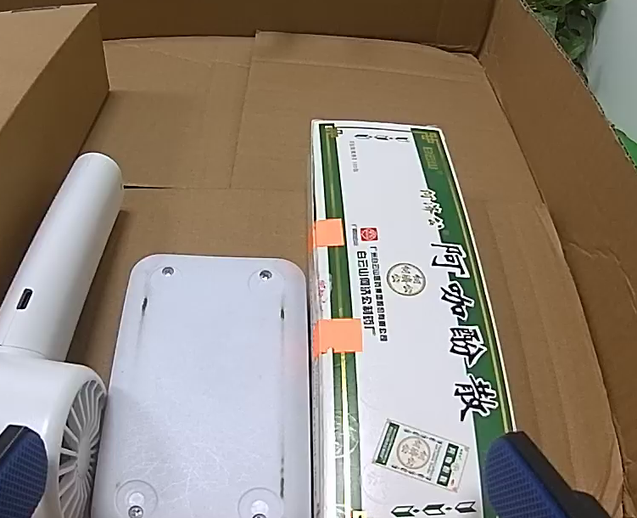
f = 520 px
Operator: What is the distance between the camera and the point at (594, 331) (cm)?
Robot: It's 21.9 cm away.
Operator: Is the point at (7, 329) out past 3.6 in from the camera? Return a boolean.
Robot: true
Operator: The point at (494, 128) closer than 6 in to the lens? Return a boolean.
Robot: false
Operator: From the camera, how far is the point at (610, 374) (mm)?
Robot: Close to 202 mm.
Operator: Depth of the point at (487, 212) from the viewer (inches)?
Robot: Close to 10.3 in.
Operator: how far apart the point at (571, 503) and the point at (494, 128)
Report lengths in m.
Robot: 0.269 m or so.
